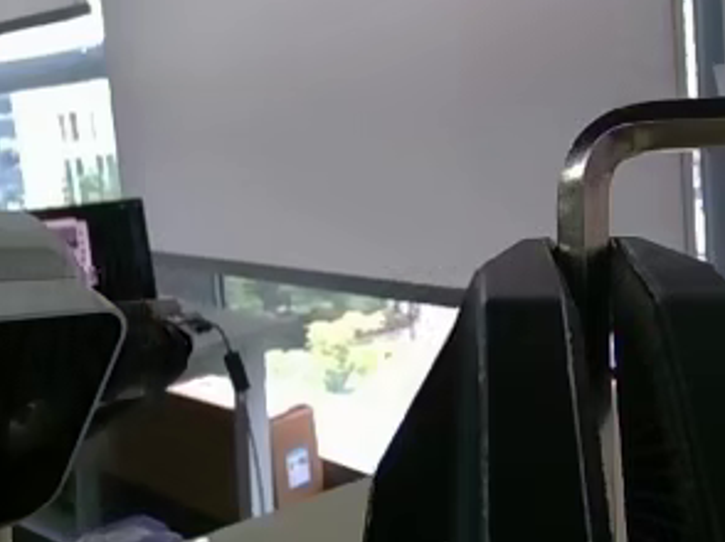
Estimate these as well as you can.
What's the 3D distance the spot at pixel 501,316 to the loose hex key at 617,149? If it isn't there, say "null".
around 3 cm
